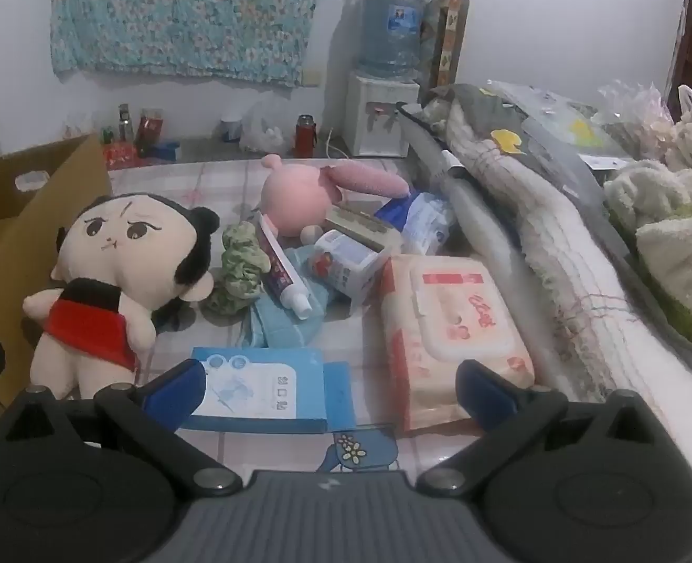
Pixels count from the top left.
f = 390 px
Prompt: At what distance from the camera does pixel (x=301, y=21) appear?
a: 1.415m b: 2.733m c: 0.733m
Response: a

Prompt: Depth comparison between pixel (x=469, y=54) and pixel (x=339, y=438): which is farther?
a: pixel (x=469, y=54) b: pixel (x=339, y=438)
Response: a

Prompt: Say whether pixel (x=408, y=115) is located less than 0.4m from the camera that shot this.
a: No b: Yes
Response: a

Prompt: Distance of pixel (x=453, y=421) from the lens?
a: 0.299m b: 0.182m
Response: a

